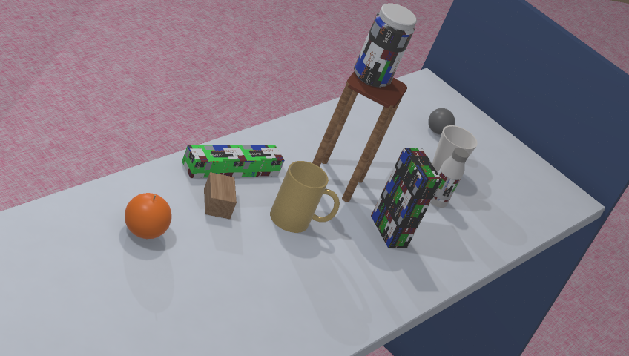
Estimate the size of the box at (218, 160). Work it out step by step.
Real span ≈ 19.1 cm
Endpoints: (182, 161), (283, 160)
Span in the image = √((283 - 182)² + (161 - 160)²) = 101 px
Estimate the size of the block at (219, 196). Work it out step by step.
Real span ≈ 7.8 cm
Endpoints: (216, 216), (224, 175)
Span in the image = √((224 - 216)² + (216 - 175)²) = 42 px
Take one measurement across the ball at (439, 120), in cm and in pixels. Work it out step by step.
Real span ≈ 5.5 cm
Endpoints: (430, 127), (451, 112)
Span in the image = √((451 - 430)² + (127 - 112)²) = 26 px
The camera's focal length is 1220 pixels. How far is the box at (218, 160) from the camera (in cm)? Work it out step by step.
Distance from the camera = focal length × real span / span in the image = 1220 × 19.1 / 101 = 230.7 cm
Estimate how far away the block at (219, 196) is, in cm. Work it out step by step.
Distance from the camera = focal length × real span / span in the image = 1220 × 7.8 / 42 = 226.6 cm
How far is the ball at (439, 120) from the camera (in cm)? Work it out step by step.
Distance from the camera = focal length × real span / span in the image = 1220 × 5.5 / 26 = 258.1 cm
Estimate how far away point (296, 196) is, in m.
2.138
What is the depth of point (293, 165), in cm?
216.5
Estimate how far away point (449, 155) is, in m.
2.455
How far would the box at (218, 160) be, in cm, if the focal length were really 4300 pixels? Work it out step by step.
Distance from the camera = focal length × real span / span in the image = 4300 × 19.1 / 101 = 813.2 cm
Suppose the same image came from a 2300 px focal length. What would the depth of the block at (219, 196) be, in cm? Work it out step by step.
Distance from the camera = focal length × real span / span in the image = 2300 × 7.8 / 42 = 427.1 cm
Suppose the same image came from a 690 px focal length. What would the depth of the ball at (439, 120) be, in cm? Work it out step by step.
Distance from the camera = focal length × real span / span in the image = 690 × 5.5 / 26 = 146.0 cm
